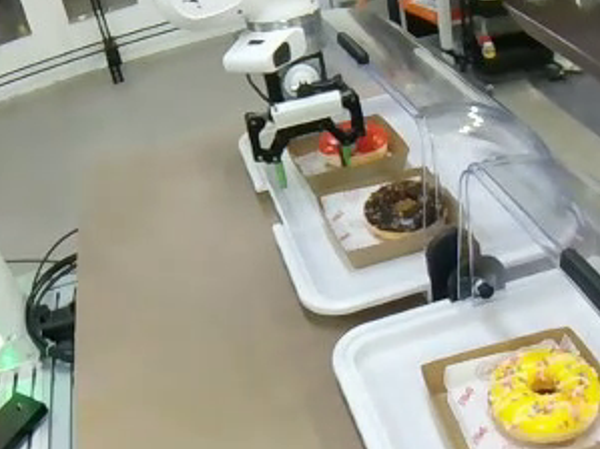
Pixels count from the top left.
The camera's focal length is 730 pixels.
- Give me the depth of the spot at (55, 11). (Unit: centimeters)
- Around 402.3 cm.
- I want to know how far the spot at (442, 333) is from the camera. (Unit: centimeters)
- It's about 65.9 cm away.
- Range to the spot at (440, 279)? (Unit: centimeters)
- I'd estimate 69.0 cm.
